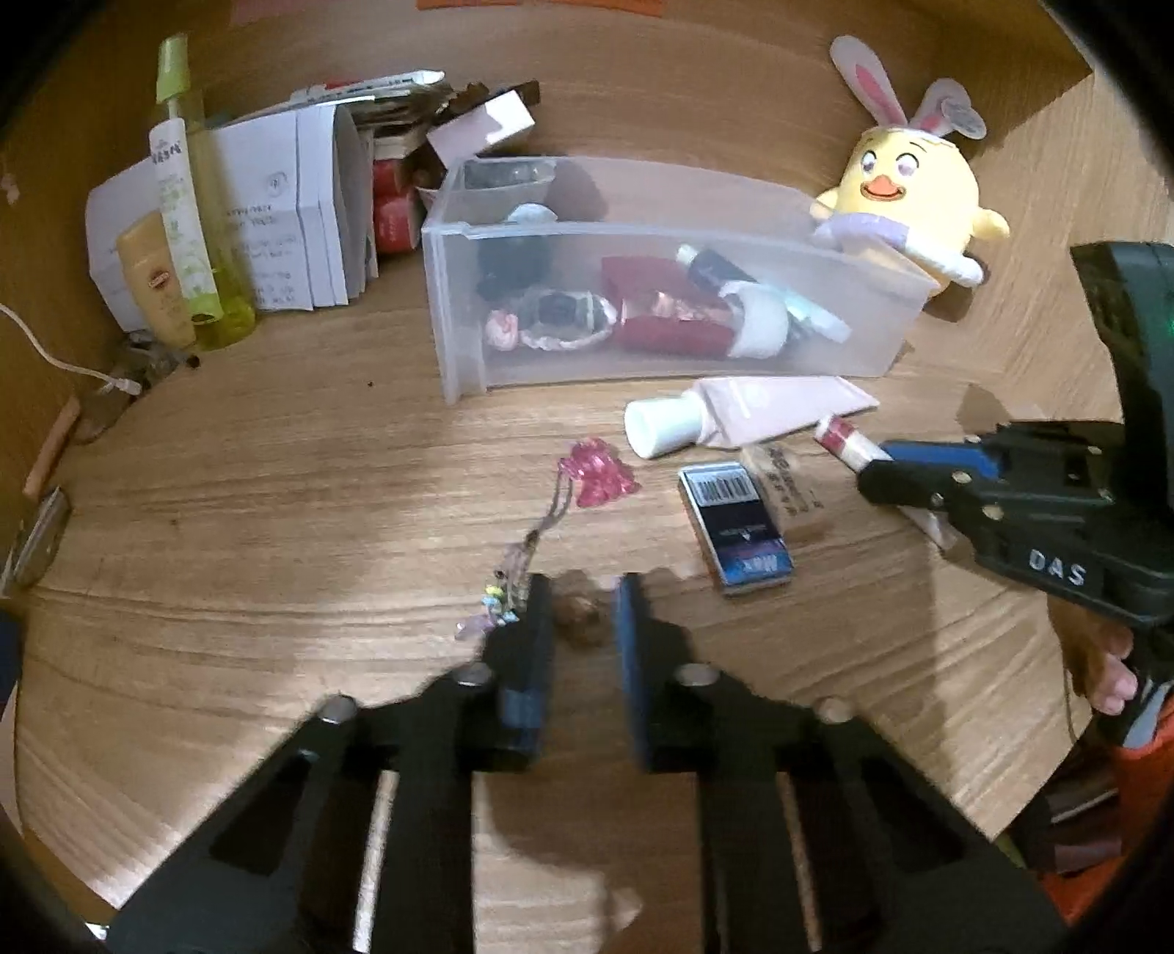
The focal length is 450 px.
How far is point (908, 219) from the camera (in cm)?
26.1
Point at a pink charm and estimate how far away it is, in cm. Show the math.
Position in the image: (593, 461)
Endpoints: (580, 441), (611, 500)
Size in pixels = sqrt((611 - 580)**2 + (500 - 441)**2) = 67 px
True size ~ 2.5 cm
Distance = focal length * true size / size in pixels = 450 * 2.5 / 67 = 16.8 cm
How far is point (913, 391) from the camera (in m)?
0.232
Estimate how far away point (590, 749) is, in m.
0.102
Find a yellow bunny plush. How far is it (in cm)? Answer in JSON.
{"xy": [907, 190], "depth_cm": 25.3}
